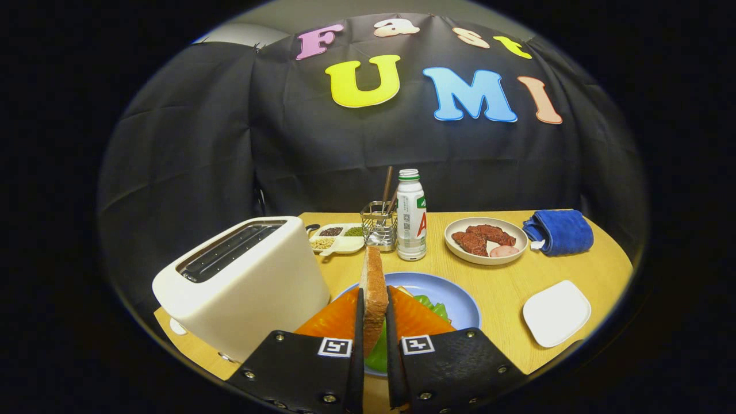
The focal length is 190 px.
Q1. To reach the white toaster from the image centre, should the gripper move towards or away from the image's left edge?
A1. towards

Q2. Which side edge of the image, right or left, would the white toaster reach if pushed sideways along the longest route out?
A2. right

